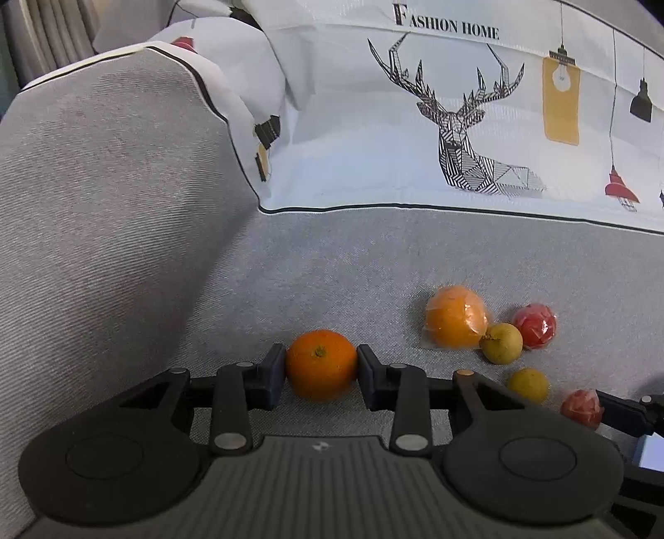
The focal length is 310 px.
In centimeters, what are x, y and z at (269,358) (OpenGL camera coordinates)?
(-2.2, -3.4, -12.3)

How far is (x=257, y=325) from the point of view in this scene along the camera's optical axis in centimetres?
20.5

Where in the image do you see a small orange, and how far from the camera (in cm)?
(321, 365), 13.5 cm

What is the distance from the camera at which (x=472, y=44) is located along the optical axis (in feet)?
0.796

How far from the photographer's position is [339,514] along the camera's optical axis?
41 millimetres

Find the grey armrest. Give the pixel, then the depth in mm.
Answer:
(104,207), 109 mm

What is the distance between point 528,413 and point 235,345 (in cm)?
17.5

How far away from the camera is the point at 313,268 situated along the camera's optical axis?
0.756 feet

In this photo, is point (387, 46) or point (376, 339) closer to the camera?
point (376, 339)

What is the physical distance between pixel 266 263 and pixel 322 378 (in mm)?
125

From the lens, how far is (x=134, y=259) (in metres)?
0.119

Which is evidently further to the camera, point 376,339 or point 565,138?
point 565,138

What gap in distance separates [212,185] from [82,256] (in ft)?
0.332

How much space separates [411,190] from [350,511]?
0.893 ft

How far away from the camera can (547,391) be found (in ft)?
0.468

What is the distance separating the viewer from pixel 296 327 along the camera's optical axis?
0.203 meters

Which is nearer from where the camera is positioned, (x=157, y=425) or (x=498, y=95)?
(x=157, y=425)

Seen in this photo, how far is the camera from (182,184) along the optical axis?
14.9 cm

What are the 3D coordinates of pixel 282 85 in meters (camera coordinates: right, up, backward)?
(-0.042, 0.198, -0.273)
